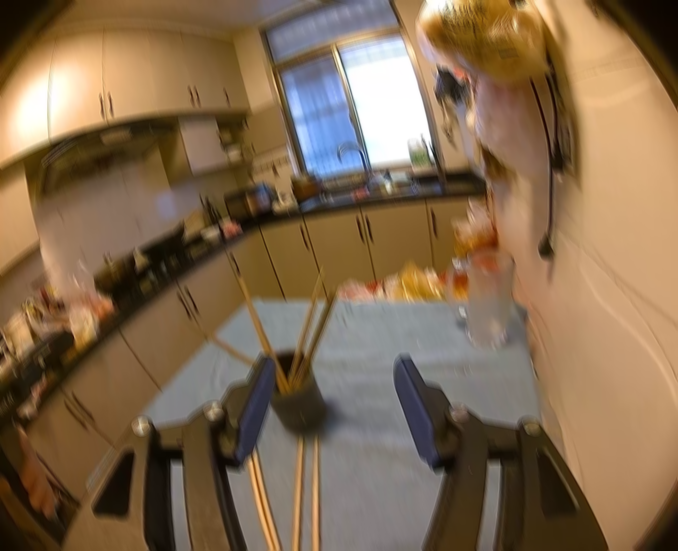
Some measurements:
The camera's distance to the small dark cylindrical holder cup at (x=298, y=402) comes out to 12.1 in.
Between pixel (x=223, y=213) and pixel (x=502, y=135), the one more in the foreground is pixel (x=502, y=135).
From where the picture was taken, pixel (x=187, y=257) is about 52.3 in away.
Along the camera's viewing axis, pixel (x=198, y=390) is 17.9 in out.
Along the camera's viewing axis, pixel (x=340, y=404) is 14.6 in out.
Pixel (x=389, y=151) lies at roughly 68.1 in from the camera.
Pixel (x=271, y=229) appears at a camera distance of 65.3 in.
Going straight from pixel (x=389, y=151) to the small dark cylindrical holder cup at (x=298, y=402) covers 75.3 in.
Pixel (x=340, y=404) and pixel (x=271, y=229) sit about 58.1 in from each other.
